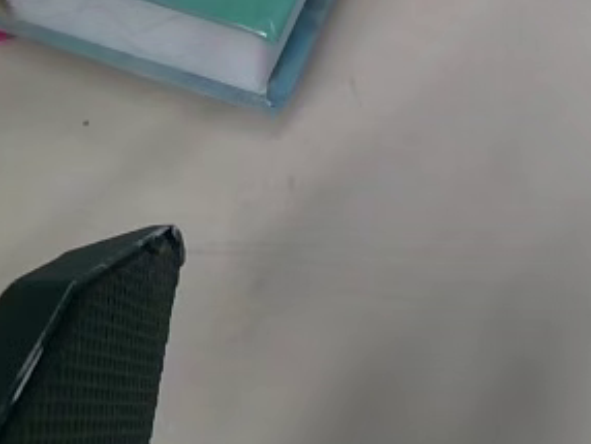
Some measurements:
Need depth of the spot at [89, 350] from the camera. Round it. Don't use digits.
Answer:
Three inches
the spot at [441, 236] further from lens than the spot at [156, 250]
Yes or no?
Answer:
Yes
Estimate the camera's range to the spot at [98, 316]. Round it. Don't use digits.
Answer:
Three inches
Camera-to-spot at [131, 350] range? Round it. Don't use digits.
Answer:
Three inches
